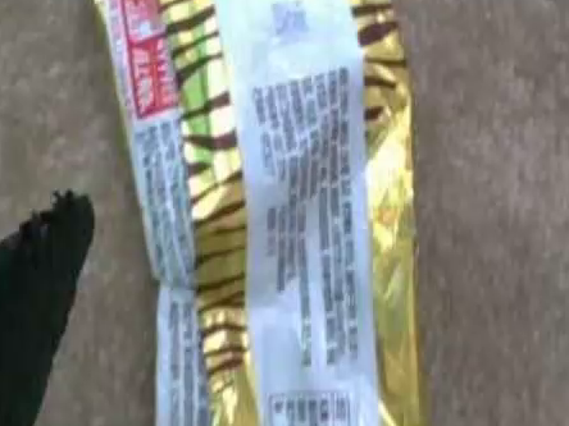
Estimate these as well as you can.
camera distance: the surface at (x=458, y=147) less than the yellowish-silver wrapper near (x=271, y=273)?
No.
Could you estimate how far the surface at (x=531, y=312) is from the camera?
201 millimeters.
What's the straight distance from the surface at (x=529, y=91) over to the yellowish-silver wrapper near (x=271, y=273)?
111 millimeters.
